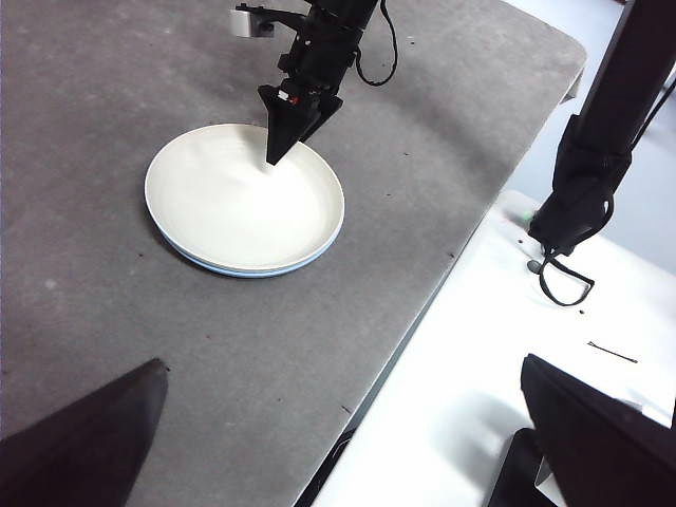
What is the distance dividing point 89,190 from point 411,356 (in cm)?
37.3

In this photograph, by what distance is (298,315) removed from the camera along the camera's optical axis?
0.470m

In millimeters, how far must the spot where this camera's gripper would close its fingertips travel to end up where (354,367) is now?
336

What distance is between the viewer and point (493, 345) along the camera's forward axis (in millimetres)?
492

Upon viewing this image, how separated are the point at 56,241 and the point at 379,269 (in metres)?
0.321

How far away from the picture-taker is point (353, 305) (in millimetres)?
488

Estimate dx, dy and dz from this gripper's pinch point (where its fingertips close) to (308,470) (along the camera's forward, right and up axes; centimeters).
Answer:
(26.9, -3.1, -14.7)

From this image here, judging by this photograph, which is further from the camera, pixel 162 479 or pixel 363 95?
pixel 363 95

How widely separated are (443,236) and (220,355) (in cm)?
28.7

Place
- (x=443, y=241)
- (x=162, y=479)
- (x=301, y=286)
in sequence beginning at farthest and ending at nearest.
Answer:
(x=443, y=241), (x=301, y=286), (x=162, y=479)

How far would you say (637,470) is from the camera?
3.12 inches

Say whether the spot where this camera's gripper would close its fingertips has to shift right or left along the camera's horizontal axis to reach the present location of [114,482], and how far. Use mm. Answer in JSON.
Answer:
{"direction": "left", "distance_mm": 49}

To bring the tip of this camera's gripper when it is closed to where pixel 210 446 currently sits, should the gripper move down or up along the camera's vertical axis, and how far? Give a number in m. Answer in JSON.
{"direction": "down", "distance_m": 0.125}

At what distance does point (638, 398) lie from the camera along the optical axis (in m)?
0.487

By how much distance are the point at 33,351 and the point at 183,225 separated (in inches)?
6.72

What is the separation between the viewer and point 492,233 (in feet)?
1.898

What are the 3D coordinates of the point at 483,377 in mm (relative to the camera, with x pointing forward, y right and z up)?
(470, 134, -121)

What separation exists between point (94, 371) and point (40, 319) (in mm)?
70

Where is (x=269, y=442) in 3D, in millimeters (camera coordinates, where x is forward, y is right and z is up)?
(399, -63, -156)

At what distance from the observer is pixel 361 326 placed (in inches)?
18.76

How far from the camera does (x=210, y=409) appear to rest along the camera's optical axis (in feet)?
1.326

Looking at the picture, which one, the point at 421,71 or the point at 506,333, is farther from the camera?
the point at 421,71

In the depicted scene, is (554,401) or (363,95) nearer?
(554,401)

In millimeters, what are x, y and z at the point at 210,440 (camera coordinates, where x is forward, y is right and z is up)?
(390, -110, -152)

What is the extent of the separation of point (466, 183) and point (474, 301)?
179mm

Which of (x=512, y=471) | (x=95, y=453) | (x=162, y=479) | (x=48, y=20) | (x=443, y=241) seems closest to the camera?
(x=95, y=453)

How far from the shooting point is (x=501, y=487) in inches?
15.83
